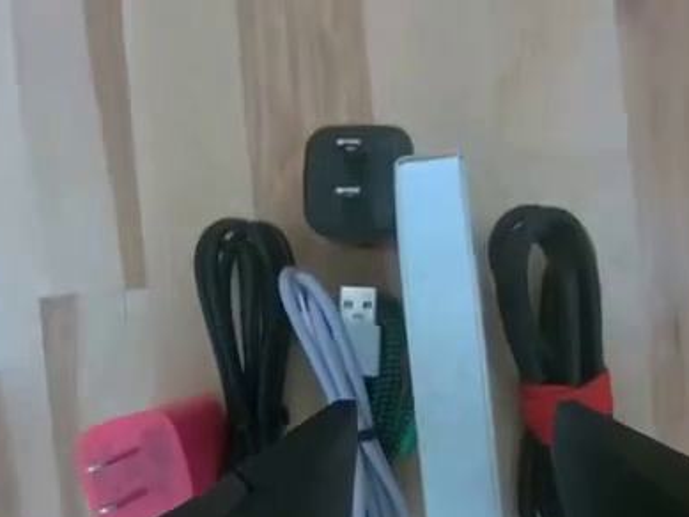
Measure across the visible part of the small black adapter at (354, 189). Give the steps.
Physical size ≈ 3.5 cm
Edges: (350, 244), (361, 124)
Size in the image = sqrt((361 - 350)^2 + (244 - 124)^2) = 121 px
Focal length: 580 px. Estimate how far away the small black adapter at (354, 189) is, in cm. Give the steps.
Depth = focal length * physical size / size in the image = 580 * 3.5 / 121 = 16.8 cm
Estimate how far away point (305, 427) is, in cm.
9.1
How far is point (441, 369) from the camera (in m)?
0.12
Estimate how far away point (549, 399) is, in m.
0.17
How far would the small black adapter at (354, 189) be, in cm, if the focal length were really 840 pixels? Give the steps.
Depth = focal length * physical size / size in the image = 840 * 3.5 / 121 = 24.3 cm
